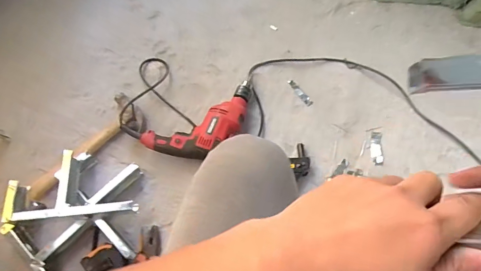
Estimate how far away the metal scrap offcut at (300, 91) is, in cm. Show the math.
Endpoints: (288, 80), (311, 104)
Actual span: about 8.8 cm
Span in the image = sqrt((311 - 288)^2 + (104 - 80)^2) = 33 px
Focal length: about 340 px
Depth = focal length * actual span / span in the image = 340 * 8.8 / 33 = 90.7 cm
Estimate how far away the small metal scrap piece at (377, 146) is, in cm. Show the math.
Endpoints: (375, 131), (378, 165)
Actual span: about 8.2 cm
Span in the image = sqrt((378 - 375)^2 + (165 - 131)^2) = 34 px
Depth = focal length * actual span / span in the image = 340 * 8.2 / 34 = 82.0 cm
